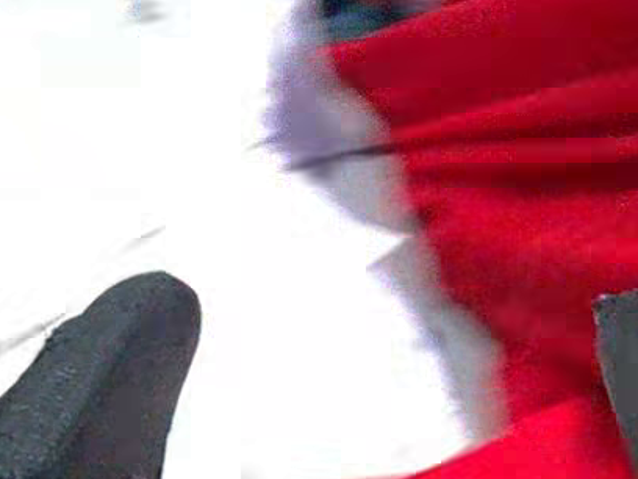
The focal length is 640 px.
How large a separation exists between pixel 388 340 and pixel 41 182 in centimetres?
15.3

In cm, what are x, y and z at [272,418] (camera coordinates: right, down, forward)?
(-1.4, 5.5, 19.5)

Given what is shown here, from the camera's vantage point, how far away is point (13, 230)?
0.236 meters

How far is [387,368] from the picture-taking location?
210mm

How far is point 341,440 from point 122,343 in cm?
13.2

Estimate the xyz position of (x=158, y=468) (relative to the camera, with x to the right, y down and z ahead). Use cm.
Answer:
(-2.2, 3.1, 8.6)

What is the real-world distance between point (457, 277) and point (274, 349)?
0.073 metres

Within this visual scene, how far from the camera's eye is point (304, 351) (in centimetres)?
21.0

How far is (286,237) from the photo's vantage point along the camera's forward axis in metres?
0.245

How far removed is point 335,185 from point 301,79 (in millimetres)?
62

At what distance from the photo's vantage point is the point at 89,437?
0.065 meters

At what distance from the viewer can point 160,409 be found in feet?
0.282

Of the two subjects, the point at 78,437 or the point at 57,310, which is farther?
the point at 57,310

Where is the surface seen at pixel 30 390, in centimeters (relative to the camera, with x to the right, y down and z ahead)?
(-3.0, 1.6, 6.6)

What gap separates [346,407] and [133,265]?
0.094 m

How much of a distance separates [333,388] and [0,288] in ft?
0.376

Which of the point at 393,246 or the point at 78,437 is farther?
the point at 393,246

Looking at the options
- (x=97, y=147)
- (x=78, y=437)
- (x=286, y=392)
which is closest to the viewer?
(x=78, y=437)

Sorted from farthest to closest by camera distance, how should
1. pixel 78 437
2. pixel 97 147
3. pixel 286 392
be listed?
pixel 97 147 → pixel 286 392 → pixel 78 437

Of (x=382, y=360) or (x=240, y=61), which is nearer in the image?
(x=382, y=360)

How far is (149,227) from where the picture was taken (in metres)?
0.247

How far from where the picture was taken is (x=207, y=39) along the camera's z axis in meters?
0.305

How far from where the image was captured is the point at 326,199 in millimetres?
268
